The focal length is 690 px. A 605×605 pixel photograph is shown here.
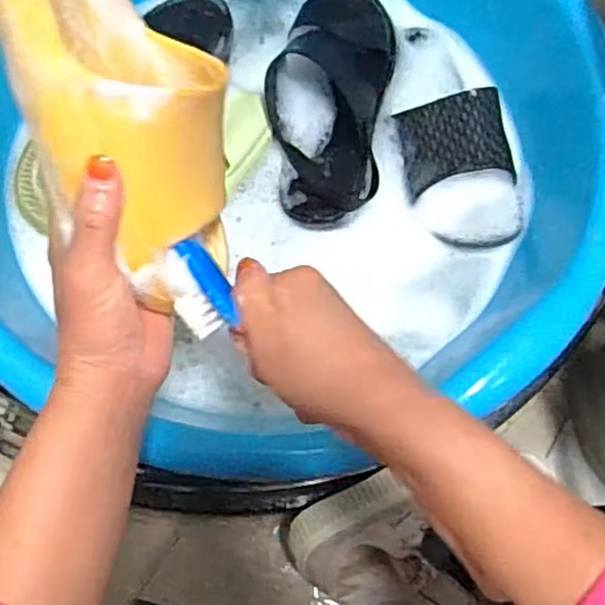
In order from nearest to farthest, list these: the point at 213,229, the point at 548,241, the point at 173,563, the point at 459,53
1. the point at 213,229
2. the point at 548,241
3. the point at 459,53
4. the point at 173,563

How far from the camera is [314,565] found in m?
0.678

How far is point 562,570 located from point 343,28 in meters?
0.533

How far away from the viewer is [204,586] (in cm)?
77.3

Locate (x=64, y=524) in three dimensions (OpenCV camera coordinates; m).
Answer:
(-0.110, 0.102, 0.316)

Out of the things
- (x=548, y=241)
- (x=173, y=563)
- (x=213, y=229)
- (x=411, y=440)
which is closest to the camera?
(x=411, y=440)

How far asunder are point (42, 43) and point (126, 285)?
11.7cm

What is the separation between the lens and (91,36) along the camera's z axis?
0.337 m

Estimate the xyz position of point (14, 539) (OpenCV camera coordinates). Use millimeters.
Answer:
(-129, 106, 305)

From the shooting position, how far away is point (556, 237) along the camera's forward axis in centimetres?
58.3

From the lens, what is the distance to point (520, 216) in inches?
24.87

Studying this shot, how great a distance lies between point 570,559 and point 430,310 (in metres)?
0.347

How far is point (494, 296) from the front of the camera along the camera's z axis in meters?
0.617

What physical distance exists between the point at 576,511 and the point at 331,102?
1.521 feet

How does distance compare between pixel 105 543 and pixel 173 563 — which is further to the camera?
pixel 173 563

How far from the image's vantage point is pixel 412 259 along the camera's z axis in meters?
0.626

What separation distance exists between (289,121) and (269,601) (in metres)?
0.518

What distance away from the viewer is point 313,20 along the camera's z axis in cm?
68.2

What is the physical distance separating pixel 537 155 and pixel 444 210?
0.329 feet

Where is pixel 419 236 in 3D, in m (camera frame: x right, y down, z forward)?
(0.105, -0.061, 0.631)

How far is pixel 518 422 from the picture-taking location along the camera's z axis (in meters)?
0.846

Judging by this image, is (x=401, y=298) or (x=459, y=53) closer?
(x=401, y=298)
